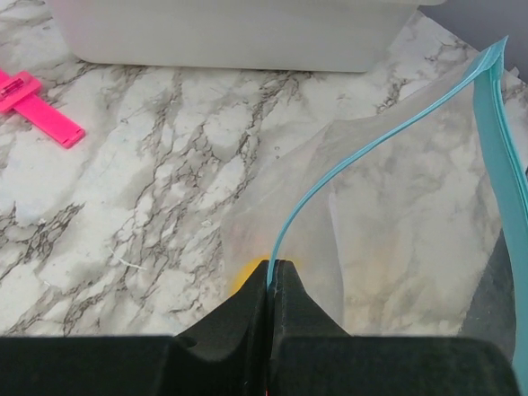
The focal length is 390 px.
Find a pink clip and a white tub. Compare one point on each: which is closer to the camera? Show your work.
Pink clip: pixel (13, 90), depth ≈ 38.0 cm
White tub: pixel (298, 35), depth ≈ 42.2 cm
Compare the depths: 38.0 < 42.2
Closer: pink clip
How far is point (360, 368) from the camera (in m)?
0.032
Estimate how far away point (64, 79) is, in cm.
41.4
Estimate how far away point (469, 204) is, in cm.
47.4
